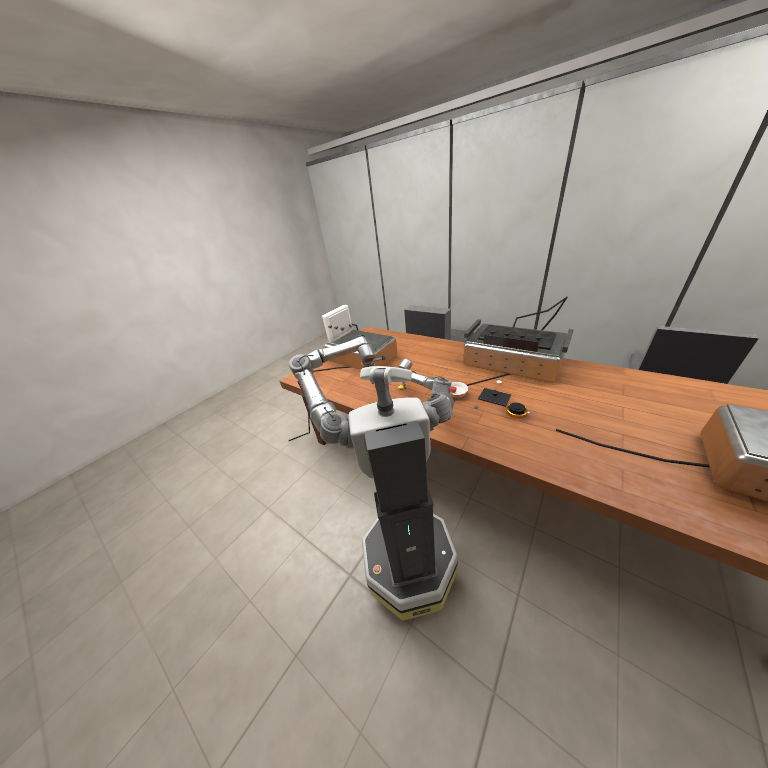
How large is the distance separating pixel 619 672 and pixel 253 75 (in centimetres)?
472.8

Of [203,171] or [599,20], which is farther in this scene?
[203,171]

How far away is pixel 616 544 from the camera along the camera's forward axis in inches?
67.25

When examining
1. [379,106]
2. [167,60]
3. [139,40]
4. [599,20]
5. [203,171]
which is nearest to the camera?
[139,40]

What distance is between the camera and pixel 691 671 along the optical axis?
1249 mm

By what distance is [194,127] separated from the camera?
2.999 m

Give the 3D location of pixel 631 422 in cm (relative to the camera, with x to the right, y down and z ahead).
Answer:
(137.2, 21.3, 150.5)

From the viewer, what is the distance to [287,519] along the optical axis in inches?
83.57

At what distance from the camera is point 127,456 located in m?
2.974

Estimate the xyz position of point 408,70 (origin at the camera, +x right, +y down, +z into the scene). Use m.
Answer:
(0.242, -3.091, 2.677)

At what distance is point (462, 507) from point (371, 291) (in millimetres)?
3017

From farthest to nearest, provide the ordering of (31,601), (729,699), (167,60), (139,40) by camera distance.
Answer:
(167,60) > (31,601) > (139,40) > (729,699)

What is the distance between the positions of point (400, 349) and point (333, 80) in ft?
8.924

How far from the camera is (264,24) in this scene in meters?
1.758

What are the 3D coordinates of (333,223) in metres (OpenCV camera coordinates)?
(-0.681, -2.166, 3.664)

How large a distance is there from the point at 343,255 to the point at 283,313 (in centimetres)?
139.1

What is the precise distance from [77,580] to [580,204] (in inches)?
186.82

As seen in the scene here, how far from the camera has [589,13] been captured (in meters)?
2.166

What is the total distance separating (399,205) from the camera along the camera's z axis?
9.974ft

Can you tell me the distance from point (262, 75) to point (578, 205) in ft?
9.612

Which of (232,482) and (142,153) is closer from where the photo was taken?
(232,482)

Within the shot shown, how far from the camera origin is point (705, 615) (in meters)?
1.396

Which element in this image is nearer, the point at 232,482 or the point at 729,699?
the point at 729,699
